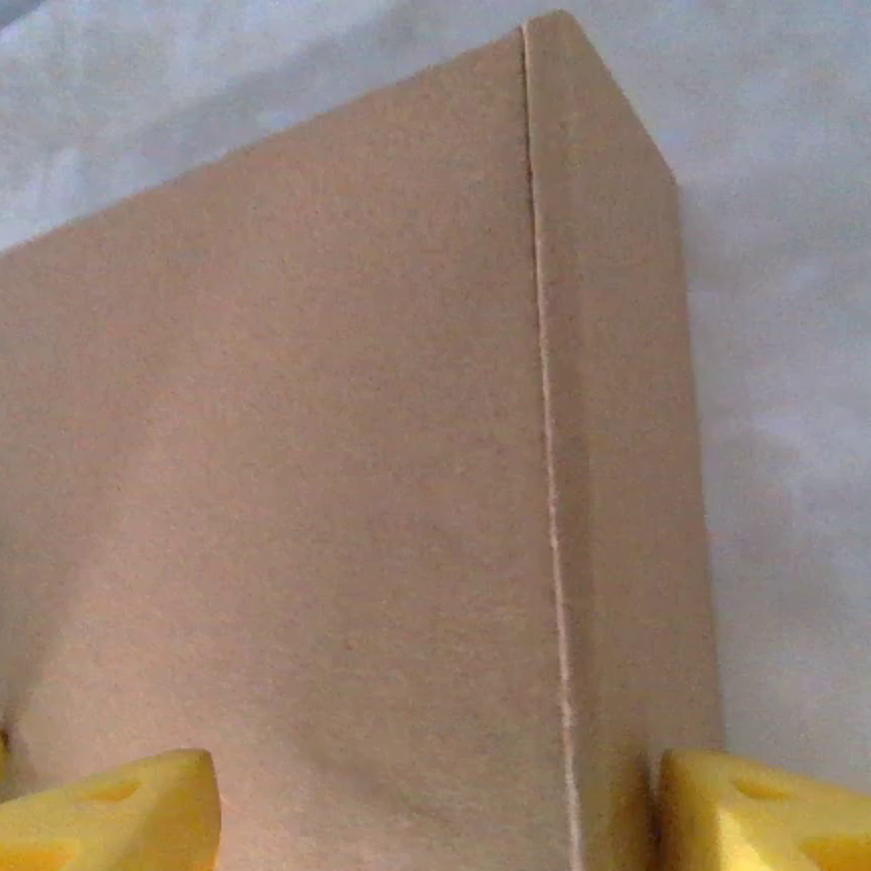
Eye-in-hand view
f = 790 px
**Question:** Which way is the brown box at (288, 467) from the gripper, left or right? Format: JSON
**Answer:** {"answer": "left"}

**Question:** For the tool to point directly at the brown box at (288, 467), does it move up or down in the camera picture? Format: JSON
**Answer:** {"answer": "up"}

